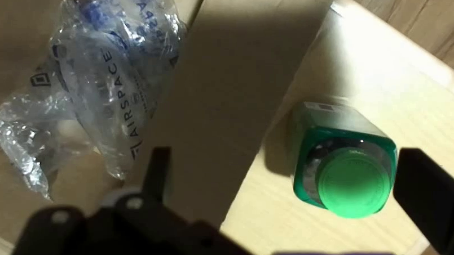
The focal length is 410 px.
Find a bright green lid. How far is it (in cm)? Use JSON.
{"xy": [353, 178], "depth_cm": 33.9}
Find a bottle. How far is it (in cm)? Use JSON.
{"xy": [343, 152], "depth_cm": 34.2}
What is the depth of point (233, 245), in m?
0.091
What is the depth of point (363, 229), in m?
0.559
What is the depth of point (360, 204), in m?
0.340
